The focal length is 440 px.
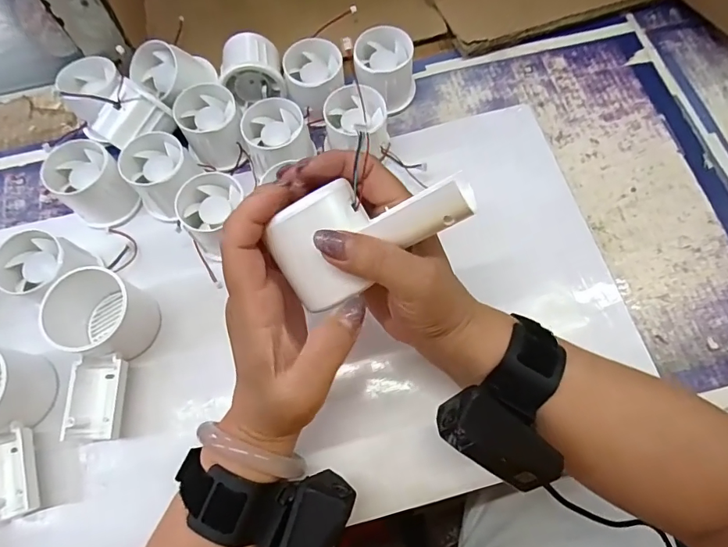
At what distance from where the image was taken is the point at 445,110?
40.8 cm

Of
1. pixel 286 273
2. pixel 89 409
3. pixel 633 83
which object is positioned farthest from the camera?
pixel 633 83

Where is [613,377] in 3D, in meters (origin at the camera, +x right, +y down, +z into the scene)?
(0.156, 0.065, 0.277)

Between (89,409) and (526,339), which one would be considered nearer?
(526,339)

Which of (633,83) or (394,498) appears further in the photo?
(633,83)

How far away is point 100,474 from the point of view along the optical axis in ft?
1.030

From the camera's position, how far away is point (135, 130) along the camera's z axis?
1.181 feet

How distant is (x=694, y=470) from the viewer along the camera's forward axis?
0.818ft

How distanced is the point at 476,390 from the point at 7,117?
0.493 metres

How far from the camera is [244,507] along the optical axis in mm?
246

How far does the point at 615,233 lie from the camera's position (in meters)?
0.364

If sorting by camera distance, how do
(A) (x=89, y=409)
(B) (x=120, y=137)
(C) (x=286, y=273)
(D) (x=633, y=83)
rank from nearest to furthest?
(C) (x=286, y=273) < (A) (x=89, y=409) < (B) (x=120, y=137) < (D) (x=633, y=83)

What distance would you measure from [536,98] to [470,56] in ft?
0.245

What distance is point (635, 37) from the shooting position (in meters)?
0.430

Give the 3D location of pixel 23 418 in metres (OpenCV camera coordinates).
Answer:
(-0.241, 0.103, 0.314)

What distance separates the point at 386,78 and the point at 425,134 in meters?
0.058

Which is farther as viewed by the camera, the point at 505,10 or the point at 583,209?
the point at 505,10

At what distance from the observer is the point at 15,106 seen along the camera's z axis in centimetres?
43.2

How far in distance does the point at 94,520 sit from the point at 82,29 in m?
0.378

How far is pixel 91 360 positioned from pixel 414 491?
0.843ft

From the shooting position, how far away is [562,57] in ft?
1.398

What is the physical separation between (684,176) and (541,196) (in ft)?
0.421

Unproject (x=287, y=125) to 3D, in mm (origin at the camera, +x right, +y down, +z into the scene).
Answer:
(-63, -123, 367)
